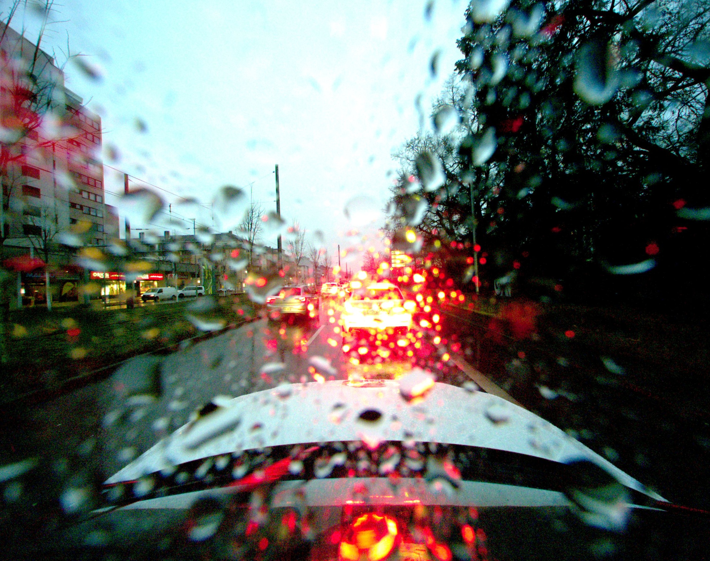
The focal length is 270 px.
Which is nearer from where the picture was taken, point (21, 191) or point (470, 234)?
point (21, 191)

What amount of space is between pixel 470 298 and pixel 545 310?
4.63 metres

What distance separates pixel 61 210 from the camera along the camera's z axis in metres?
42.0

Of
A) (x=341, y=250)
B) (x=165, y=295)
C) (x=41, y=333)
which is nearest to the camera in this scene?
(x=41, y=333)

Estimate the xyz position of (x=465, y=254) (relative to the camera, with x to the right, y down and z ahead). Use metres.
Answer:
(5.81, -1.34, 14.64)

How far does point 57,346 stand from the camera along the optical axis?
650cm

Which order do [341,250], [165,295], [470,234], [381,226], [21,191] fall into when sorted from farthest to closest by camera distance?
[341,250]
[165,295]
[381,226]
[470,234]
[21,191]

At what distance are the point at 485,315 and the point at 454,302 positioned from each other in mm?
3407

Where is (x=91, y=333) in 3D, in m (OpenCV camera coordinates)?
(-8.39, 1.67, 8.31)

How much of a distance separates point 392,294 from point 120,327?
978 centimetres

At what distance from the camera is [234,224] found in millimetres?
13984

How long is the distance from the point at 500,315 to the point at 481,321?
0.66 meters

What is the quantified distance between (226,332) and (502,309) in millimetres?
8813

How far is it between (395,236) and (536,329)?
24.3 metres

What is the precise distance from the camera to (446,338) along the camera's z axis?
6.16 meters

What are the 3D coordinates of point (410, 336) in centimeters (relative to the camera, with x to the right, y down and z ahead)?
(121, 135, 636)

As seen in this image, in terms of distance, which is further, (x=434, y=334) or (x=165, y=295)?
(x=165, y=295)

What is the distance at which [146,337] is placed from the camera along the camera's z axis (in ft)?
23.4

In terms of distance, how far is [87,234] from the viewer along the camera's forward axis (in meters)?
48.1

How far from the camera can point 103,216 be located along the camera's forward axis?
51.2m

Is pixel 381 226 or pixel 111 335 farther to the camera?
pixel 381 226

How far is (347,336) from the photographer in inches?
251

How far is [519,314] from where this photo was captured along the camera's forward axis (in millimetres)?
7811
